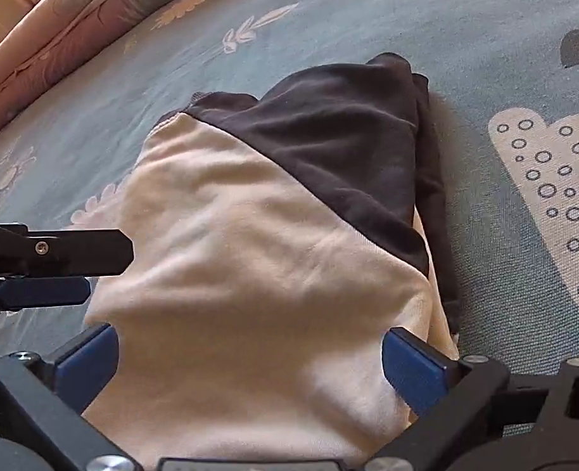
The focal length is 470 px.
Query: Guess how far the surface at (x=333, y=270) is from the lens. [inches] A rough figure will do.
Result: roughly 8in
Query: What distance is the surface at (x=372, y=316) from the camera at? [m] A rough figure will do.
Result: roughly 0.19m
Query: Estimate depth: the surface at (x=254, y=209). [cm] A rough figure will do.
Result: roughly 25cm
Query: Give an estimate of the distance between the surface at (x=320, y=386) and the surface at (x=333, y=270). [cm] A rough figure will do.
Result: roughly 5cm
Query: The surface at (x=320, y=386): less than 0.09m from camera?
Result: no
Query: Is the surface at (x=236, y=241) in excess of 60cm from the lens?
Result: no
